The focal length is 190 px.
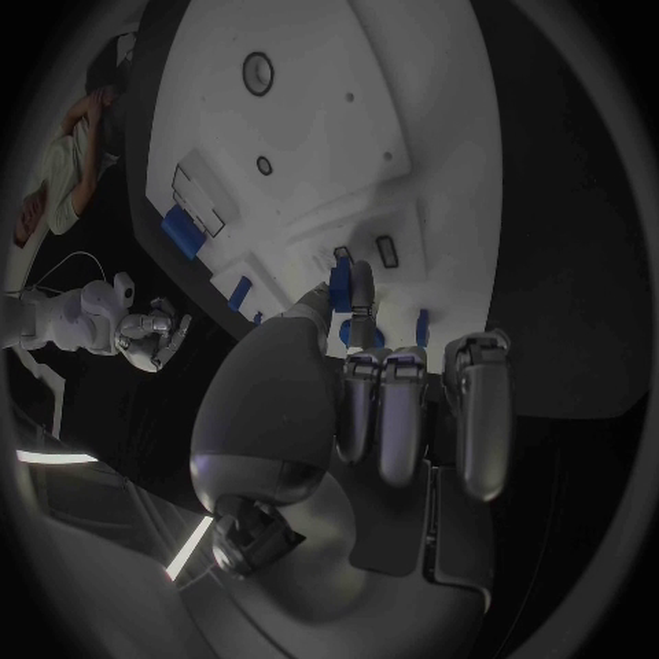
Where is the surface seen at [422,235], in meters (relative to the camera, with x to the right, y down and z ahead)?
(0.059, -0.050, 0.109)

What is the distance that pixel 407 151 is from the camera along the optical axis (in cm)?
7.4

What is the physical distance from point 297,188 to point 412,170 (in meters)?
0.074

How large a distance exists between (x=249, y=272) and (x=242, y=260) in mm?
15

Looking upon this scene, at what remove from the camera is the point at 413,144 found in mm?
74

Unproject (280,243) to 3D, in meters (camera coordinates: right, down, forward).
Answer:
(-0.051, -0.068, 0.173)

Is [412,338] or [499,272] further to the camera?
[412,338]

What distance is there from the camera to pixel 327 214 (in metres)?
0.130

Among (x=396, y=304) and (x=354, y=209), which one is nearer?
(x=354, y=209)

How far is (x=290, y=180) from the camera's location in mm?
110

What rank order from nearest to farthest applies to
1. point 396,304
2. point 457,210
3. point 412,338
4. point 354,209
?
1. point 457,210
2. point 354,209
3. point 396,304
4. point 412,338

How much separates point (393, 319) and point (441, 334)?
0.173 ft

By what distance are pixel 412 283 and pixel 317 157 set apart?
0.343ft

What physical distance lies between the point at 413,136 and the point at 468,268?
0.266 feet

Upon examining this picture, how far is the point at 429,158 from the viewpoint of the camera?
76mm

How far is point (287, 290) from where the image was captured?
232 mm

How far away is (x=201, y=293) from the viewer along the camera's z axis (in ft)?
1.383

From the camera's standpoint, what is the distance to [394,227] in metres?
0.108

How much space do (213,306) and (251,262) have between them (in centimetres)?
34.9

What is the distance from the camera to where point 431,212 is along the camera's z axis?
9.7 cm

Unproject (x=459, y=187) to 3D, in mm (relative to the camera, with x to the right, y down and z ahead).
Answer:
(70, -63, 78)

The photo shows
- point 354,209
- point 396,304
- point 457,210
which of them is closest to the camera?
point 457,210

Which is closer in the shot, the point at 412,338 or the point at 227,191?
the point at 227,191
